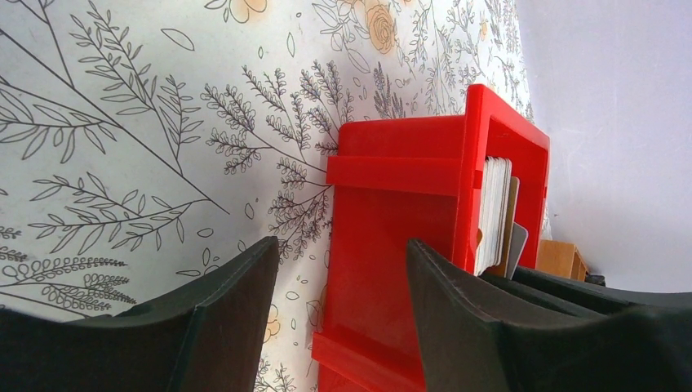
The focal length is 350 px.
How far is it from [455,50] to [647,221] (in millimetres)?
474

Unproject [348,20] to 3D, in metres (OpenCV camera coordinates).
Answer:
(0.000, -0.094, 0.183)

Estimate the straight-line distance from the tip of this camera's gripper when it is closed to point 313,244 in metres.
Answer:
0.034

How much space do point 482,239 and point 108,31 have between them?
155 millimetres

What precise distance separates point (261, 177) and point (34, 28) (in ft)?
0.273

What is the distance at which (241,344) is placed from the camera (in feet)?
0.326

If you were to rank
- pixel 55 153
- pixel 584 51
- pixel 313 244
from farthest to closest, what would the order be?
pixel 584 51, pixel 313 244, pixel 55 153

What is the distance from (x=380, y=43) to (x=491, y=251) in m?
0.132

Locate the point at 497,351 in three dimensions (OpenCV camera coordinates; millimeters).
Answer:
(27, 27, 62)

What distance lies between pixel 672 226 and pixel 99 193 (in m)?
0.687

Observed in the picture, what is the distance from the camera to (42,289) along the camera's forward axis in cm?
9.9

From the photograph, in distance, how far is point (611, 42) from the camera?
0.373 meters

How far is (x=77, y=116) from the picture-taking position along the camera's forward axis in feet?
0.334

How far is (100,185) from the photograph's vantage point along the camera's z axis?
10.7 cm

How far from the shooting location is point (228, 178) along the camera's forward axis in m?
0.140

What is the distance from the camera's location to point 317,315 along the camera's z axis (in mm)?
186

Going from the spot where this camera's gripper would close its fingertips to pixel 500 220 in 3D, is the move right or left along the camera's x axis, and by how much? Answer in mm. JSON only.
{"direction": "right", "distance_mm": 74}

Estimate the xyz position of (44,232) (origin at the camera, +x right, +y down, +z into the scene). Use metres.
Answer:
(-0.086, 0.009, 0.099)

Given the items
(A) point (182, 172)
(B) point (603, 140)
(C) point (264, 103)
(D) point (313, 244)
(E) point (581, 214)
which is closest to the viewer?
(A) point (182, 172)

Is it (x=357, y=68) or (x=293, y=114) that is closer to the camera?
(x=293, y=114)

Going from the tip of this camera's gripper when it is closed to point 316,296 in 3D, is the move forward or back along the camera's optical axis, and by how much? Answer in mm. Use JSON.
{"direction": "forward", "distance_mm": 35}

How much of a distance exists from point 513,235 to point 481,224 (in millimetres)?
35

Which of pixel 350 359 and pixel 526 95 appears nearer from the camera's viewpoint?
pixel 350 359

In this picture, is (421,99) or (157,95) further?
(421,99)

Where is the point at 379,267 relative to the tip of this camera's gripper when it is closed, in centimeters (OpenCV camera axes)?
(1.7, 1.3, 1.7)

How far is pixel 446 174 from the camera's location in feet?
0.451

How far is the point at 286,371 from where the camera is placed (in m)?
0.173
